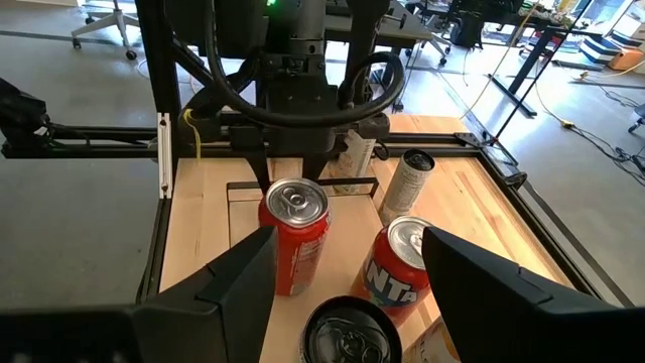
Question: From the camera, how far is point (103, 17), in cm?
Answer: 269.6 centimetres.

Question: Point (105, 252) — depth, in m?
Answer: About 1.387 metres from the camera.

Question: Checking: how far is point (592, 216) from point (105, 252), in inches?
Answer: I'd say 113.9 inches.

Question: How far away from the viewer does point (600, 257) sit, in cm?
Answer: The depth is 195.2 centimetres.

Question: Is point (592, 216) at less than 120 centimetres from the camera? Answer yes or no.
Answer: No

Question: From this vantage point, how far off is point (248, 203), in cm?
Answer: Roughly 42.9 centimetres.

